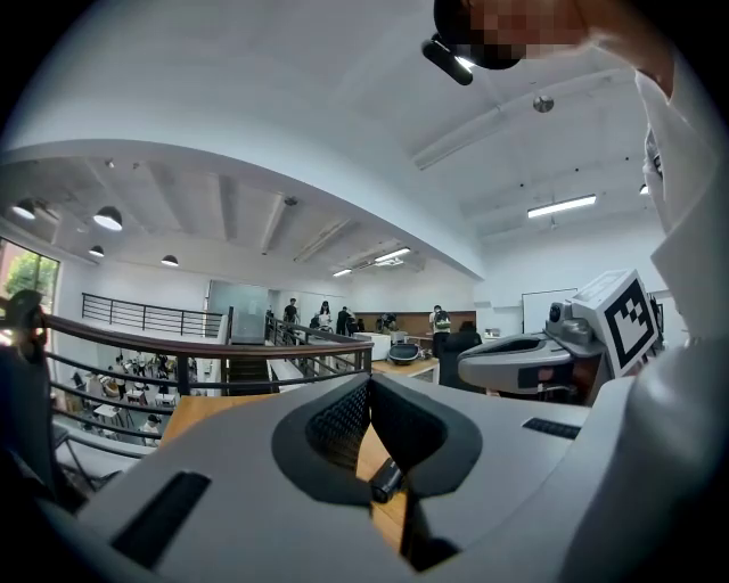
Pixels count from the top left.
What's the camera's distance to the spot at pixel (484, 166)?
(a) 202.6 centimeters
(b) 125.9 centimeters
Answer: (a)
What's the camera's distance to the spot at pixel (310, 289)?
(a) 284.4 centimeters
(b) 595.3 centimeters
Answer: (b)
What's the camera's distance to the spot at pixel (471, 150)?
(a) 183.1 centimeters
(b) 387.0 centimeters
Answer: (a)
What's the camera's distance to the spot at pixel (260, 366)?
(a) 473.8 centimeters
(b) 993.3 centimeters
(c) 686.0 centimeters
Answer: (a)
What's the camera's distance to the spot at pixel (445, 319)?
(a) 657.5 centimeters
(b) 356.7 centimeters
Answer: (b)
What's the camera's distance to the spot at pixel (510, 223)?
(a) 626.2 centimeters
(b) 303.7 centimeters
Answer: (b)
